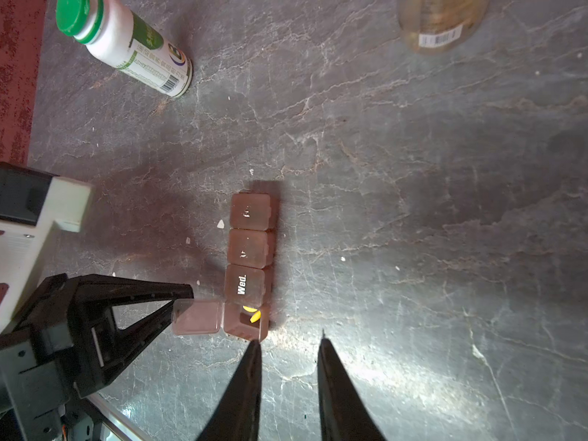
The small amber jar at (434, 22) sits 14 cm from the camera.
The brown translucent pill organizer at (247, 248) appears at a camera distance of 21 cm.
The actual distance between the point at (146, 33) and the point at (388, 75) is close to 22 cm.
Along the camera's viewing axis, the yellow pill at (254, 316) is 21 cm out.
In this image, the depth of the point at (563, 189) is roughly 14 cm.
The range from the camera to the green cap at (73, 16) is 18 cm.
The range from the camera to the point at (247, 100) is 24 cm.
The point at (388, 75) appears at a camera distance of 18 cm.
